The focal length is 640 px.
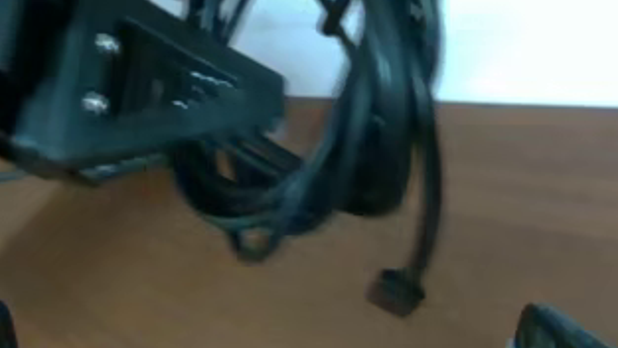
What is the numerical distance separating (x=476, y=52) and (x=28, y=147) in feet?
1.724

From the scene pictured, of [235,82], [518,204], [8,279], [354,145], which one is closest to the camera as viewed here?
[354,145]

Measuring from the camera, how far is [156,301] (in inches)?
28.28

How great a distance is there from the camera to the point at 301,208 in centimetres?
17.9

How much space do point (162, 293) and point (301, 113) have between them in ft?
0.961

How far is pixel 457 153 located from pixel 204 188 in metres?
0.475

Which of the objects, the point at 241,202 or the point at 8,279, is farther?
the point at 8,279

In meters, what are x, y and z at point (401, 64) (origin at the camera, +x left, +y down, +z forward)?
(-0.023, -0.027, 0.158)

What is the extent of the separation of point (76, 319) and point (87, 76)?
2.057ft

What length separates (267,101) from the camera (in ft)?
0.746

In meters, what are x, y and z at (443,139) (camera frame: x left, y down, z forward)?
(-0.139, -0.038, 0.683)

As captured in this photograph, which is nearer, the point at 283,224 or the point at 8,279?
the point at 283,224

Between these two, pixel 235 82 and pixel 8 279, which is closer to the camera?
pixel 235 82

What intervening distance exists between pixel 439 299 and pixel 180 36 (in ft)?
1.275

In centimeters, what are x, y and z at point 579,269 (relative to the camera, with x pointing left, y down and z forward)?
(-20.2, 7.1, 50.6)

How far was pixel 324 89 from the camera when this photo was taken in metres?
0.842

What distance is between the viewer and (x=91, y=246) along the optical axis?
86.7 centimetres

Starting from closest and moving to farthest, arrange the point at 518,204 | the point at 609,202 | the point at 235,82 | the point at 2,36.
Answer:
1. the point at 2,36
2. the point at 235,82
3. the point at 609,202
4. the point at 518,204

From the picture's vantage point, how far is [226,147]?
22.8 centimetres

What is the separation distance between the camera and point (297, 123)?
84.2cm

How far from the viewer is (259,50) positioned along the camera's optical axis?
0.854 m

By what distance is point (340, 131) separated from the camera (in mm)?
166

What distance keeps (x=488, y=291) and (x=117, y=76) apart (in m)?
0.396
